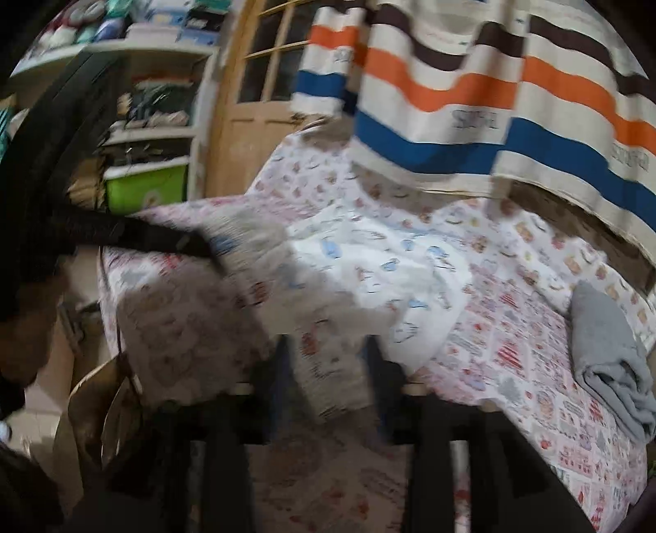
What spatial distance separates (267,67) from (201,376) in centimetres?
125.1

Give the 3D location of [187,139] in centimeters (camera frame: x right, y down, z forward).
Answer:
(-70.5, -68.9, 98.3)

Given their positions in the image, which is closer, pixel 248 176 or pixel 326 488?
pixel 326 488

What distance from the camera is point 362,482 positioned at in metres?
0.106

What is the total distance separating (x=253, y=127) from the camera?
97.1 centimetres

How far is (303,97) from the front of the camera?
48.3 cm

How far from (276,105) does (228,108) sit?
1.317 feet

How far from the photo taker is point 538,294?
37.0 centimetres

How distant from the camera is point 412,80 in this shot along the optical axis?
364 millimetres

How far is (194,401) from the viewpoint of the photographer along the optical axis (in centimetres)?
12.7

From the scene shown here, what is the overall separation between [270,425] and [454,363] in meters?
0.182

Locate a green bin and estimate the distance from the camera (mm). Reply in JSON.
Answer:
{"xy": [144, 193], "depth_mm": 919}

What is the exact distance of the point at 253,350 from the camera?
17.3 centimetres

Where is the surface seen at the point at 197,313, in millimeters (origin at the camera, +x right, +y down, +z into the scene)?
(-110, 30, 191)

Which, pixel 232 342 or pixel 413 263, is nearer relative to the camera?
pixel 232 342

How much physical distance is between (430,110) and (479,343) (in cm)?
40.4

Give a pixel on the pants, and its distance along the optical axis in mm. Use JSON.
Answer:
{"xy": [390, 263], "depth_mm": 309}

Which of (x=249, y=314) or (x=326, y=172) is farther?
(x=326, y=172)

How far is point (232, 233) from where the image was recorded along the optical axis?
0.490ft
